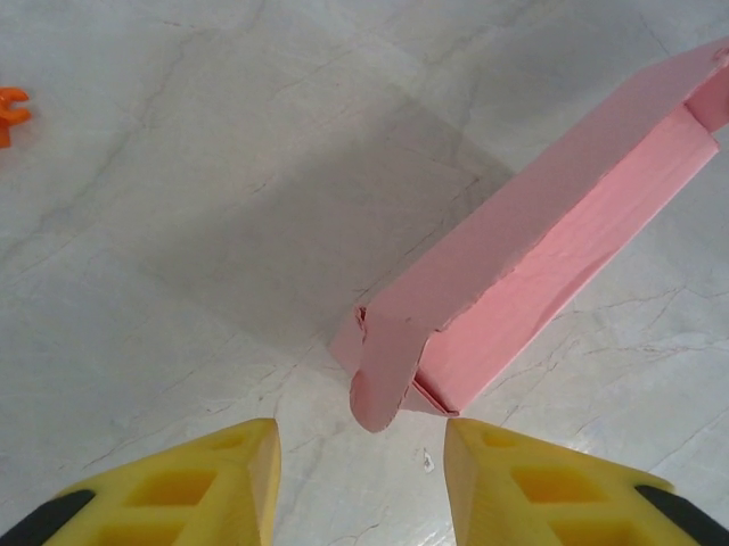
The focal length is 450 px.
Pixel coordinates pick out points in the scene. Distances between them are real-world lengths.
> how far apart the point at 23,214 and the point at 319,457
About 191 mm.
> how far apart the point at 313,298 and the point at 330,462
About 81 mm.
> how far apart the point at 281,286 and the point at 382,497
About 116 mm.
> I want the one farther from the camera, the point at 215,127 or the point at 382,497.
The point at 215,127.
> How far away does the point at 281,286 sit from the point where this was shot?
About 233 mm.
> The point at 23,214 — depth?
About 222 mm.
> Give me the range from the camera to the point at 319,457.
About 216 mm.
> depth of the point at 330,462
About 216 mm.
